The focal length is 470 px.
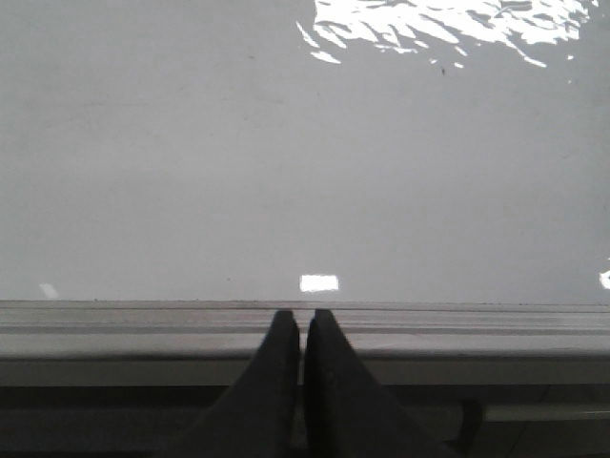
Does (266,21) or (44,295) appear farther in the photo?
(266,21)

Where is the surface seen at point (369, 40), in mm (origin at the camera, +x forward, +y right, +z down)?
(197, 27, -71)

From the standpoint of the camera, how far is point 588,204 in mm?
197

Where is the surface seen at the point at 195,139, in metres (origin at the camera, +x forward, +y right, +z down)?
(0.188, -0.044, -0.028)

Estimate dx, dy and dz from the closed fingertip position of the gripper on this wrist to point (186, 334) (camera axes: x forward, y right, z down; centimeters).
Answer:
(5.8, -4.4, 1.3)

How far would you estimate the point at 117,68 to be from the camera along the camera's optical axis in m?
0.19

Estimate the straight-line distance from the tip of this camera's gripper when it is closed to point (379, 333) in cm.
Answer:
7.3

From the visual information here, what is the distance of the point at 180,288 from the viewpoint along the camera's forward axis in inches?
7.16

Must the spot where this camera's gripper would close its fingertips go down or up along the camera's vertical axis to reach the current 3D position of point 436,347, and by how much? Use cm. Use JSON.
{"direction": "down", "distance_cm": 2.0}

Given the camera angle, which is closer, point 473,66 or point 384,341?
point 384,341

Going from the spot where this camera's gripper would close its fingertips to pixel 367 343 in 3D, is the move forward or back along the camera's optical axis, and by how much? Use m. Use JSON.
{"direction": "forward", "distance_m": 0.063}

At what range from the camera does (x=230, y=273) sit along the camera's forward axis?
184mm

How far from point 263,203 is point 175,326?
5.7 centimetres

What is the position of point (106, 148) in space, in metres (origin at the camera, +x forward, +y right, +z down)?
(0.186, -0.078, -0.024)

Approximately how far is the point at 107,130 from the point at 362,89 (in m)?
0.10

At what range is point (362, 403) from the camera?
0.07 m

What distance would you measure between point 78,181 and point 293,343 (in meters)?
0.13

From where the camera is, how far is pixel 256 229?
18.7 cm

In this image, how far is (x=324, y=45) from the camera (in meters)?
0.20

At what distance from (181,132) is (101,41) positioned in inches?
1.88

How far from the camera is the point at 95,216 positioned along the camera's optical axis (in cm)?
18.3

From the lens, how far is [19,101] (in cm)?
18.5

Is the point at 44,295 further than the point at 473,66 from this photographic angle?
No

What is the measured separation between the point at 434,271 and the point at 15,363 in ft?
0.52

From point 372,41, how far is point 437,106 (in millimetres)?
38
